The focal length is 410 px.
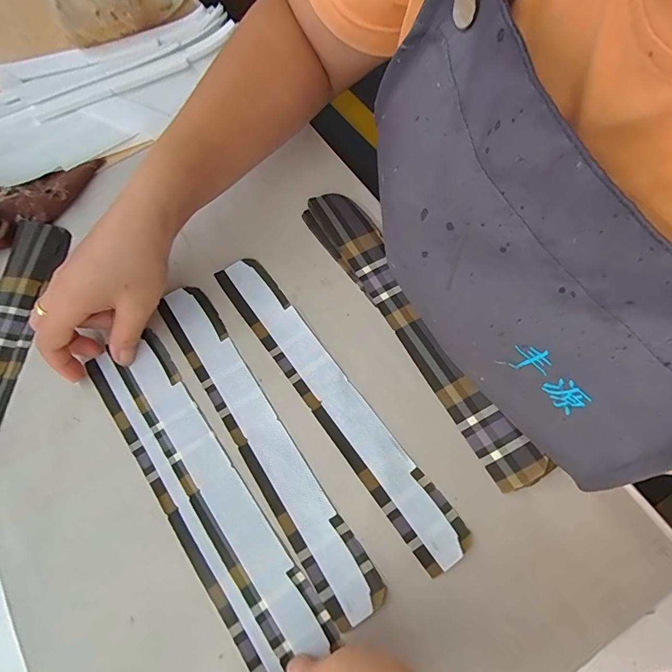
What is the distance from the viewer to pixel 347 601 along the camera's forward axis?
9.86 inches

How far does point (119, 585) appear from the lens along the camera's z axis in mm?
258

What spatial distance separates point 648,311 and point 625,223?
0.037m

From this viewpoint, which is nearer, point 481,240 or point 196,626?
point 481,240

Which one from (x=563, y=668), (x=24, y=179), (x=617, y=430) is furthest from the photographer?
(x=24, y=179)

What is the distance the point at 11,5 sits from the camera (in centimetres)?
48.2

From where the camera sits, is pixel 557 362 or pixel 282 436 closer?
pixel 557 362

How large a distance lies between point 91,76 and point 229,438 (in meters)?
0.370

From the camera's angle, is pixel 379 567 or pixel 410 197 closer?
pixel 410 197

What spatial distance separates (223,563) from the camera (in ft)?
0.859

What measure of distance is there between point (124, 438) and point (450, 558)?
235 millimetres

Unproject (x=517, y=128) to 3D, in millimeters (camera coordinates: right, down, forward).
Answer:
(67, -76, 151)

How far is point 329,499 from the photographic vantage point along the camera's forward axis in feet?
0.899

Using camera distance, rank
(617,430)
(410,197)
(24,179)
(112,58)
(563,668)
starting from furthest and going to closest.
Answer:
(112,58) → (24,179) → (563,668) → (410,197) → (617,430)

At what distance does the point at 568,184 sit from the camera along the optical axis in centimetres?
14.3

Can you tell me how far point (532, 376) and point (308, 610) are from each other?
0.636ft

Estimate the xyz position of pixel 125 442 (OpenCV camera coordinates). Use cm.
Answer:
(-15.0, 7.5, 29.2)

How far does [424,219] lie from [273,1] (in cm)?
22.2

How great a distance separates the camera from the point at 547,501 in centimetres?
26.3

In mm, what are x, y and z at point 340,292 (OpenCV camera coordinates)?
(4, -35, 326)

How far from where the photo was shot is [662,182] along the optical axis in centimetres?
14.2

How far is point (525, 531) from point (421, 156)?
23.3 cm

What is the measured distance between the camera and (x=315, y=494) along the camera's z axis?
27.4 centimetres
